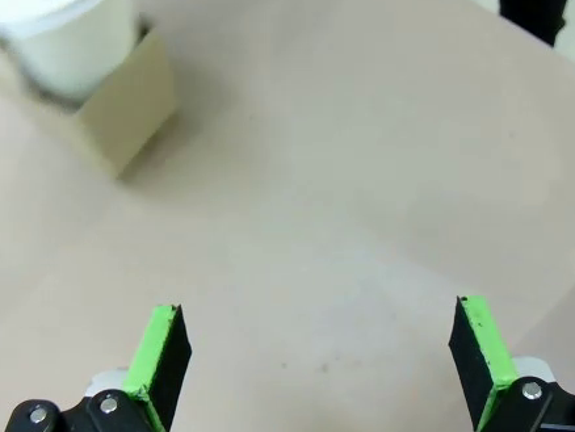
The depth of pixel x=382, y=243 is 0.32 m.
The 3D distance between the carrier @ x=105, y=107 and pixel x=382, y=243 comes to 0.21 m.
The camera sees the carrier @ x=105, y=107 at a depth of 0.30 m.
